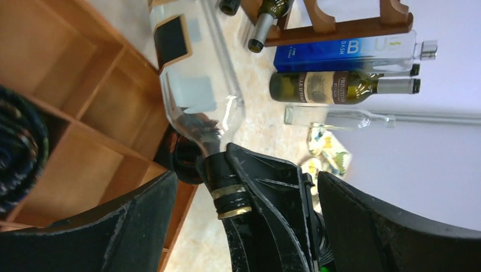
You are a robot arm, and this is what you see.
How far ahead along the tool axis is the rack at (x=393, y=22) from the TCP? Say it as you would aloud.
Thirty-one centimetres
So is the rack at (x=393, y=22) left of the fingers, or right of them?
Right
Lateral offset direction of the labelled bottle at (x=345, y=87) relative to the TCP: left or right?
Right
